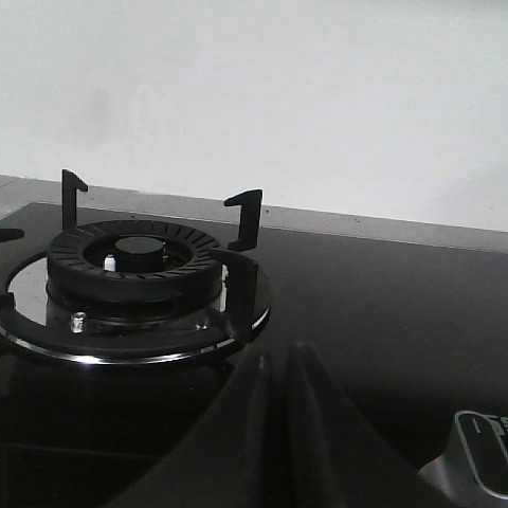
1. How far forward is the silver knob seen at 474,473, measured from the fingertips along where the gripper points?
4.4 centimetres.
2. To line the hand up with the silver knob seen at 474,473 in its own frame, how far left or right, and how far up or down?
Right: 6.8 centimetres, down: 7.1 centimetres.
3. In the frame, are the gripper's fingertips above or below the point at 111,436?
Above.
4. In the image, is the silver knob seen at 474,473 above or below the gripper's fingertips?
Below.
